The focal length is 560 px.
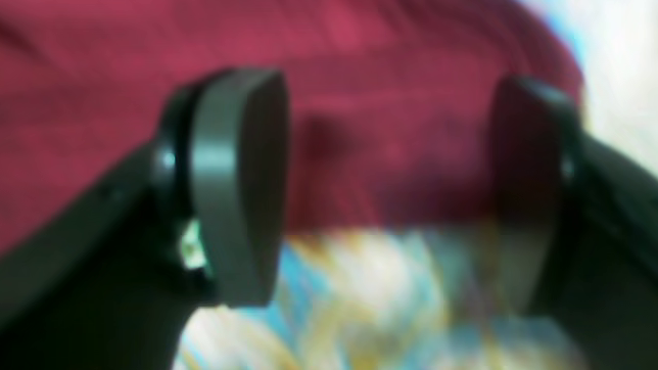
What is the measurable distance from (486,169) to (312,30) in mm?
72

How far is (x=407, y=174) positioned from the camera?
0.540ft

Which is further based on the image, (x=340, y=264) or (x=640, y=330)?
(x=340, y=264)

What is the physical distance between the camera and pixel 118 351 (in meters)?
0.078

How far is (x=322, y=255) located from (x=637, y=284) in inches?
4.53

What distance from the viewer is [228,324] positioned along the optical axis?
0.192 metres

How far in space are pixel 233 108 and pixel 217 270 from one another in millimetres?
26

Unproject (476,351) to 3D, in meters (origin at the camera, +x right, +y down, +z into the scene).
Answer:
(0.041, 0.046, 0.156)

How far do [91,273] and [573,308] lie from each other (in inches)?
2.81

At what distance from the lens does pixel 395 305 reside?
0.166 metres

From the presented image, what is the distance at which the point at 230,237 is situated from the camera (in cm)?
8.9

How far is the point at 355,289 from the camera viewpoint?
6.78 inches

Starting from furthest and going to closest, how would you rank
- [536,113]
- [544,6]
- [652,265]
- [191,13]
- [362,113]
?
[191,13] > [362,113] > [544,6] > [536,113] > [652,265]

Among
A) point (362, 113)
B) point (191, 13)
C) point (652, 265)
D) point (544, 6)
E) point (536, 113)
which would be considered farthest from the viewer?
point (191, 13)

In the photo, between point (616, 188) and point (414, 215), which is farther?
point (414, 215)

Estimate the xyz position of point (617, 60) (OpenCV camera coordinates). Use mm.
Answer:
(77, -33, 141)

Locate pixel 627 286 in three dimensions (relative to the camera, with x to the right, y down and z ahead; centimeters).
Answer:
(4.0, 1.4, 7.3)

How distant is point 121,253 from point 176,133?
20 millimetres

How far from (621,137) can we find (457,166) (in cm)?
4.4

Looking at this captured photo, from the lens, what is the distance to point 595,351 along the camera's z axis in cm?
8.4

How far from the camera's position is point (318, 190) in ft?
0.582

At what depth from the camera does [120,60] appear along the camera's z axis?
21.5 cm

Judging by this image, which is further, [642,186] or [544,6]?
[544,6]
